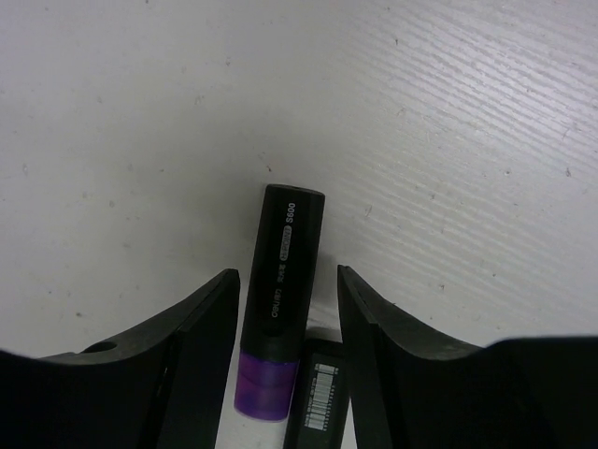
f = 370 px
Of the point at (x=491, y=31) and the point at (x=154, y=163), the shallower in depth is the point at (x=491, y=31).
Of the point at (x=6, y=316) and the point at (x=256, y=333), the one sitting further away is the point at (x=6, y=316).
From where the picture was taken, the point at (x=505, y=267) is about 0.149 m away.
